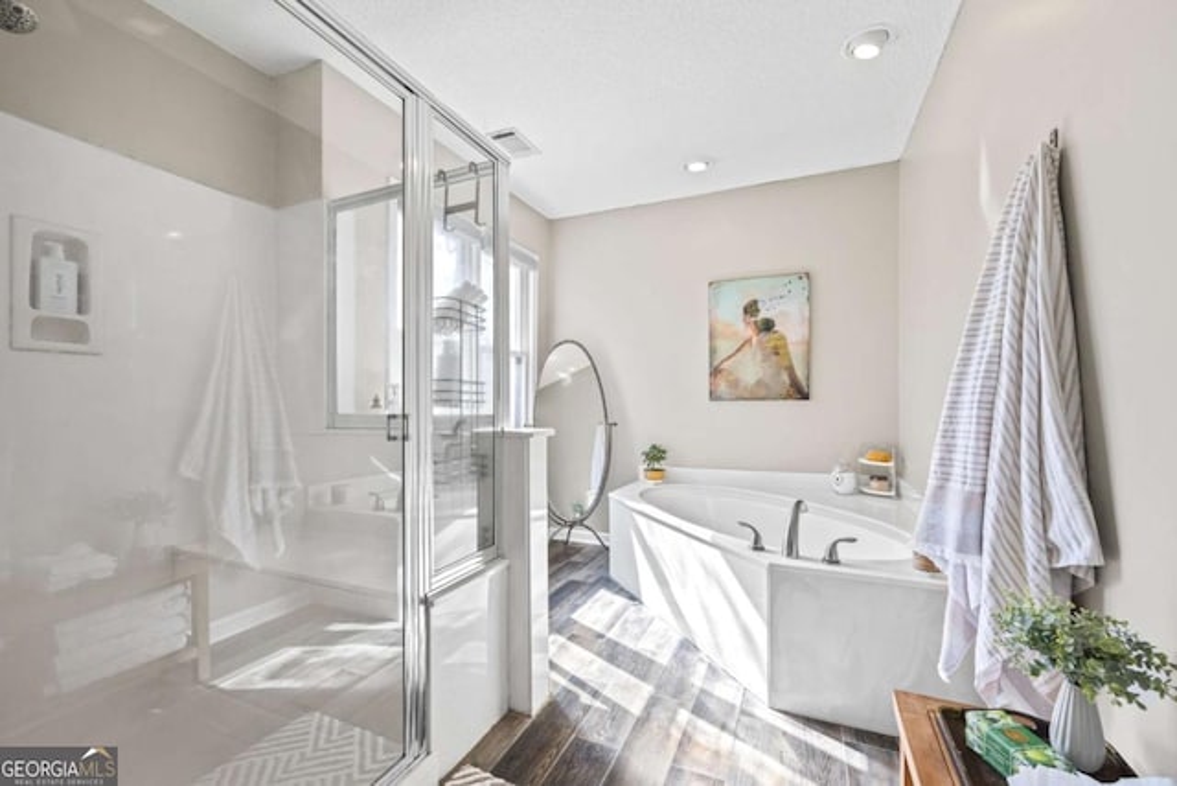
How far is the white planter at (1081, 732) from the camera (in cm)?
90.0
